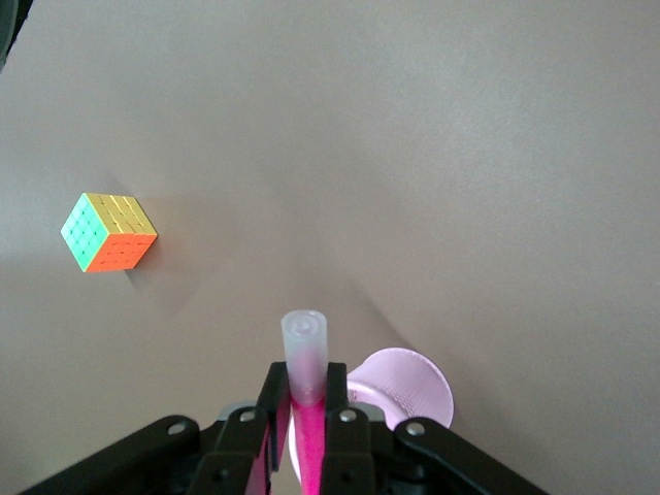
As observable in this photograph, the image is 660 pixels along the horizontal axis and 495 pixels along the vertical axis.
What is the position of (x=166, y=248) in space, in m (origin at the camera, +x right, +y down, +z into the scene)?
(-0.181, -0.004, 0.434)

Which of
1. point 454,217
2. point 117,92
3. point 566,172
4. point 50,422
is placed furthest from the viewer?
point 50,422

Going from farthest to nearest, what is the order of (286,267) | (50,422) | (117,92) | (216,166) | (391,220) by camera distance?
1. (50,422)
2. (117,92)
3. (216,166)
4. (286,267)
5. (391,220)

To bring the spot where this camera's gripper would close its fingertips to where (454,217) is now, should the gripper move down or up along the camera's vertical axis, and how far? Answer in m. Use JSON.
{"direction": "up", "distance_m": 0.088}

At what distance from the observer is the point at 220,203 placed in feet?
1.30

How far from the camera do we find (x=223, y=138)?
0.39 m

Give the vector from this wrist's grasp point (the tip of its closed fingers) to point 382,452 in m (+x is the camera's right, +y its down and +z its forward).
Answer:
(0.024, -0.007, -0.056)

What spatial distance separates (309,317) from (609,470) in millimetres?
249

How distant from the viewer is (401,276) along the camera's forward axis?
1.034 ft

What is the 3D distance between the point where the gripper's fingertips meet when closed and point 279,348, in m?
0.21

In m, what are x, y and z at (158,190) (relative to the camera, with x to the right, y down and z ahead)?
(-0.191, -0.067, 0.437)

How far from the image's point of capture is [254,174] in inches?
14.83

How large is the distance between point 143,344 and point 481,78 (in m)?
0.43

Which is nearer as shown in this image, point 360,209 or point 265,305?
point 360,209

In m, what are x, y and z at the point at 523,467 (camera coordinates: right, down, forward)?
(0.134, 0.152, 0.279)

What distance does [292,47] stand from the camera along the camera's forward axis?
35.3 centimetres

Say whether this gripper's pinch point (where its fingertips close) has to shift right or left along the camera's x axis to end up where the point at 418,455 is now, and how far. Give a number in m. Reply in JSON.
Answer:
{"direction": "right", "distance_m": 0.032}

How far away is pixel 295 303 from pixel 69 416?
399 millimetres

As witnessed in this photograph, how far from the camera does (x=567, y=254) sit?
0.862 ft

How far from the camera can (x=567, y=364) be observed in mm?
265

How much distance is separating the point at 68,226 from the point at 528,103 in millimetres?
443

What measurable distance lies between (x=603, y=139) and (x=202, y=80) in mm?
354

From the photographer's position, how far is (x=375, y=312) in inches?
12.85

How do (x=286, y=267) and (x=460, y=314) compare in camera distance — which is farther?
(x=286, y=267)

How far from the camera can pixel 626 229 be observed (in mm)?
248

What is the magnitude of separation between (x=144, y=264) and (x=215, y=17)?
10.68 inches

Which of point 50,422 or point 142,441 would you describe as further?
point 50,422
